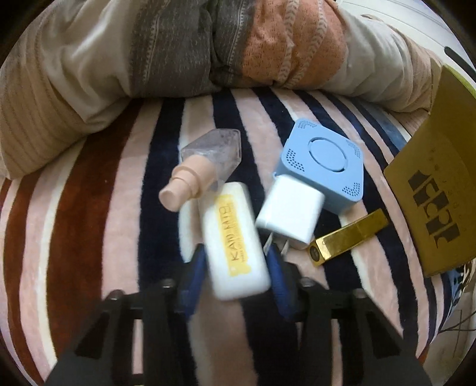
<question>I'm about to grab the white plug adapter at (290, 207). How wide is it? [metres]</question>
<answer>0.040</answer>
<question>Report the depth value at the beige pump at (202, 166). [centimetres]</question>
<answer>11.0</answer>
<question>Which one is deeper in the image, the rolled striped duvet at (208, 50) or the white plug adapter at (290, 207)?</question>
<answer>rolled striped duvet</answer>
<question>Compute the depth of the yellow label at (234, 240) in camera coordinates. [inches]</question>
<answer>4.6</answer>
